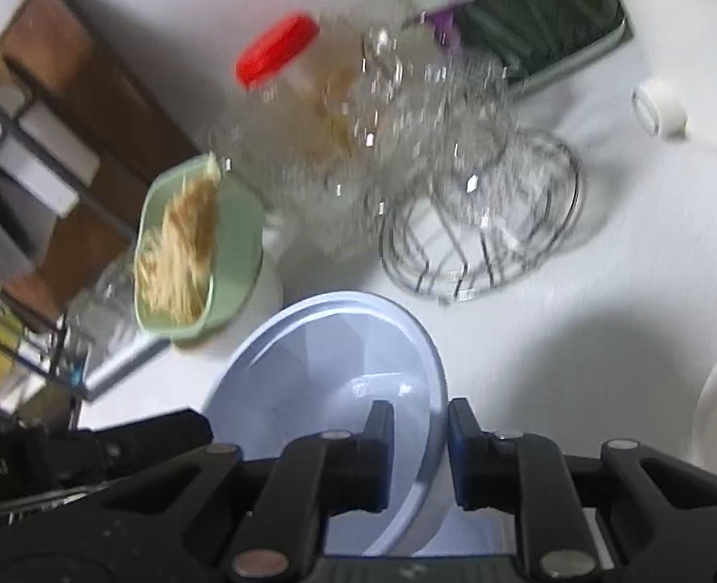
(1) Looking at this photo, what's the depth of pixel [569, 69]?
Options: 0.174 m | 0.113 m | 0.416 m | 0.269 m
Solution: 0.416 m
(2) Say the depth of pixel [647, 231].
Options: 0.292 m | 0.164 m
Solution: 0.292 m
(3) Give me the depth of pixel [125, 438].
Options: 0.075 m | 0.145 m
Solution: 0.145 m
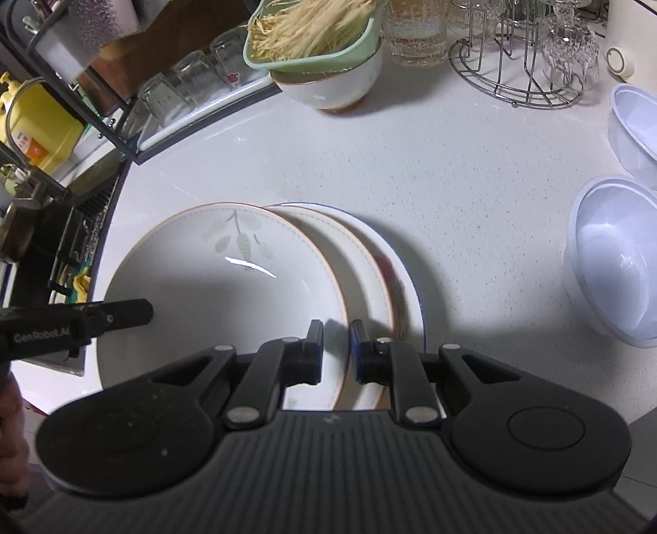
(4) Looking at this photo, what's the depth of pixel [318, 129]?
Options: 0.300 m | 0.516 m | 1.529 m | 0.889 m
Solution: 0.300 m
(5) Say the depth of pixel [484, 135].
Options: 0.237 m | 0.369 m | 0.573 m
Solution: 0.237 m
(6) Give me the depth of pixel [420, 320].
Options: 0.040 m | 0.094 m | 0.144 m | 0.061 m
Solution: 0.144 m
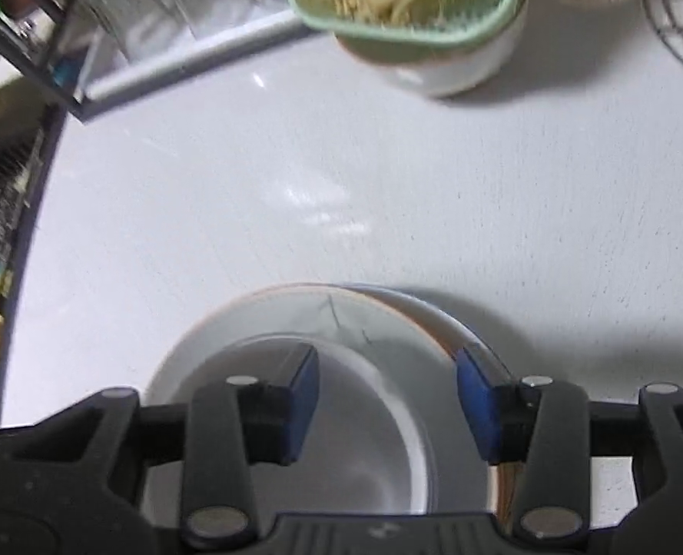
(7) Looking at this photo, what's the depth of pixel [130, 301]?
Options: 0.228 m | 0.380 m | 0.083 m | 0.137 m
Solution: 0.380 m
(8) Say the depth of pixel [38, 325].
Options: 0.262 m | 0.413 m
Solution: 0.413 m
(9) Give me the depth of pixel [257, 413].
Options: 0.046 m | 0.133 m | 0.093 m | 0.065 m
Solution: 0.093 m
